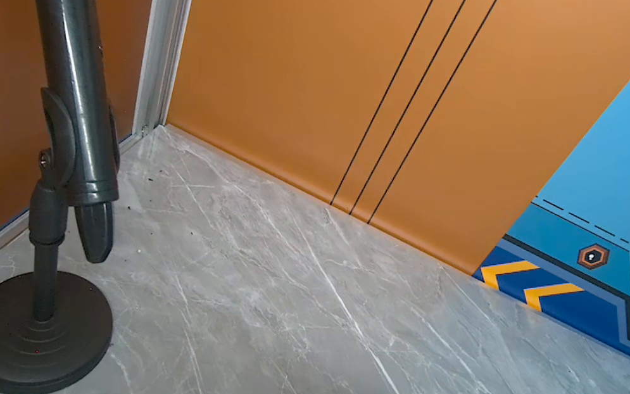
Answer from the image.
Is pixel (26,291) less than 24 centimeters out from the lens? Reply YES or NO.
NO
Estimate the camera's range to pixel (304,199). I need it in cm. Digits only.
69.1
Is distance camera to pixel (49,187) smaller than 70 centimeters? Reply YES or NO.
YES
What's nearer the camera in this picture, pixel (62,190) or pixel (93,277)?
pixel (62,190)
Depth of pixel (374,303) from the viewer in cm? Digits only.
57.4
